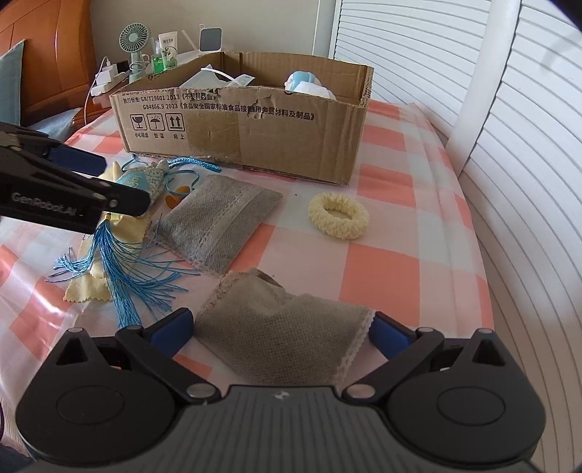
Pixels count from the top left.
camera-to-blue tassel near (120,269) distance = 15.8 centimeters
the crumpled grey pouch near (284,328) z-depth = 13.1 centimeters
the spot at pixel (212,354) camera distance = 13.7 centimeters
distance between the blue tassel near (120,269) and the crumpled grey pouch near (284,328) = 11.5 centimeters
